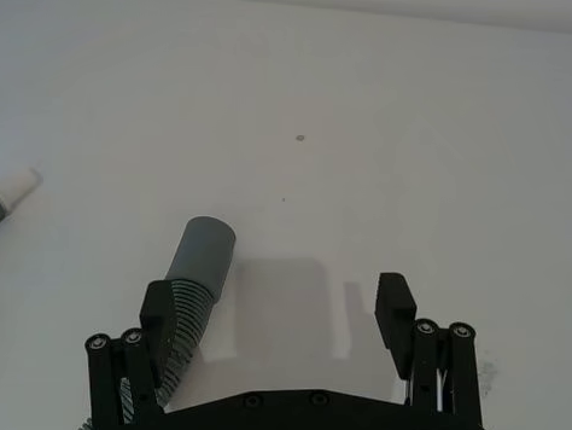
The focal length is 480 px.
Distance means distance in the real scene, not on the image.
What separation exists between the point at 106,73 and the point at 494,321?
309mm

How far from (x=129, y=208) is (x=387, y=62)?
19.6 centimetres

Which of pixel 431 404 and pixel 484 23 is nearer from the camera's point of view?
pixel 431 404

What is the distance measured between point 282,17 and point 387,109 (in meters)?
0.13

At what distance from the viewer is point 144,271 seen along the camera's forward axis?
9.71 inches

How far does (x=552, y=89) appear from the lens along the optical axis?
29.8 cm

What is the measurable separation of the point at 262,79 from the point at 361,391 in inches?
8.55

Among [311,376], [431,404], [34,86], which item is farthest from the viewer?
[34,86]

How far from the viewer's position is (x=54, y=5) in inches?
17.69

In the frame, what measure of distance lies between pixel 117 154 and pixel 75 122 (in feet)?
0.17

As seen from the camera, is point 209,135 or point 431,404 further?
point 209,135

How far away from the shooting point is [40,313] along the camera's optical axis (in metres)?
0.24

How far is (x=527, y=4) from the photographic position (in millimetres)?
358

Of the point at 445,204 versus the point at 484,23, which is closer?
the point at 445,204

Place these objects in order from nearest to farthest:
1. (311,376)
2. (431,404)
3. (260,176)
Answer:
(431,404), (311,376), (260,176)

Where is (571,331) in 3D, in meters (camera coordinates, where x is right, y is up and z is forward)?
(0.125, -0.051, 0.212)

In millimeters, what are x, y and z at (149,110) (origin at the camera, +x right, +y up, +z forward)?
(-94, 71, 322)

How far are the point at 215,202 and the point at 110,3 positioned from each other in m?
0.28

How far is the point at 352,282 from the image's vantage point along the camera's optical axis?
0.23 m

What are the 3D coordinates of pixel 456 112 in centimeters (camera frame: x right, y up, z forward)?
(10.3, 6.1, 29.4)

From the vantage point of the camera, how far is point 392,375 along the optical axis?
207mm

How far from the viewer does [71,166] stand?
29.8cm

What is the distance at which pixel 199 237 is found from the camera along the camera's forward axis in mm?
234
